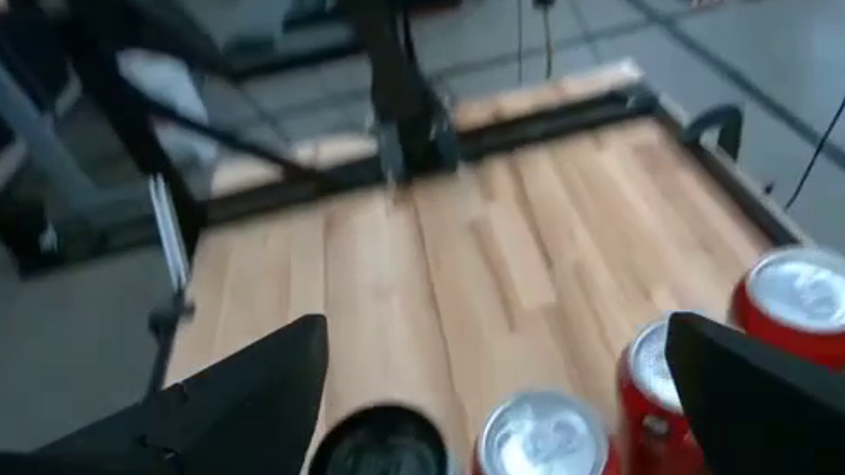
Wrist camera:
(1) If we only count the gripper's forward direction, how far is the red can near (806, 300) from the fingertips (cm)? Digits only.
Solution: 14.3
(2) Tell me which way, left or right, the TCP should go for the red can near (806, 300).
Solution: right
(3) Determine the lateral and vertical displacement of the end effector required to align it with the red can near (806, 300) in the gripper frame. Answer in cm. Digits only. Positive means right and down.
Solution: 16.0, 6.6
